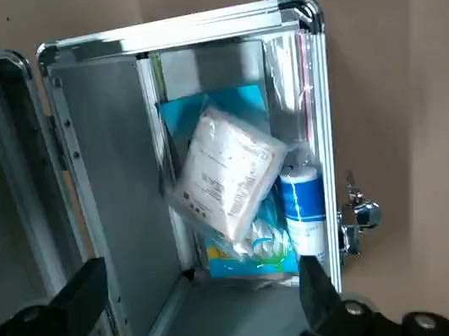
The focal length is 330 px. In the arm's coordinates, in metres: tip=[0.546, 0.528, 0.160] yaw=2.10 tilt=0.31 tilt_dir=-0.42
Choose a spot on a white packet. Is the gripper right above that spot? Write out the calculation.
White packet: pixel (233, 162)
Where the gripper would land: (249, 174)
Error right in the image: about -0.013 m
Error up in the image: about 0.008 m
Image right, in the arm's axes = (cos(yaw), sin(yaw)) = (cos(2.10), sin(2.10)) = (-0.505, 0.863)
Image up, in the arm's axes = (-sin(yaw), cos(yaw)) = (-0.863, -0.505)
Move = error right * image right + error up * image up = -0.013 * (-0.505, 0.863) + 0.008 * (-0.863, -0.505) = (0.000, -0.015) m
Target = tip + move = (0.546, 0.528) + (0.000, -0.015) = (0.546, 0.513) m
Distance to move = sqrt(0.000^2 + (-0.015)^2) = 0.015 m
Lined up (within 0.02 m)? 0.015 < 0.02, so yes
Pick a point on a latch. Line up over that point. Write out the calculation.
Latch: pixel (359, 215)
Where the gripper would land: (249, 174)
Error right in the image: about 0.075 m
Error up in the image: about 0.002 m
Image right, in the arm's axes = (cos(yaw), sin(yaw)) = (cos(2.10), sin(2.10)) = (-0.505, 0.863)
Image up, in the arm's axes = (-sin(yaw), cos(yaw)) = (-0.863, -0.505)
Move = error right * image right + error up * image up = 0.075 * (-0.505, 0.863) + 0.002 * (-0.863, -0.505) = (-0.040, 0.064) m
Target = tip + move = (0.546, 0.528) + (-0.040, 0.064) = (0.506, 0.592) m
Distance to move = sqrt((-0.040)^2 + 0.064^2) = 0.075 m
Lined up before the move (within 0.02 m)? 0.075 >= 0.02, so no
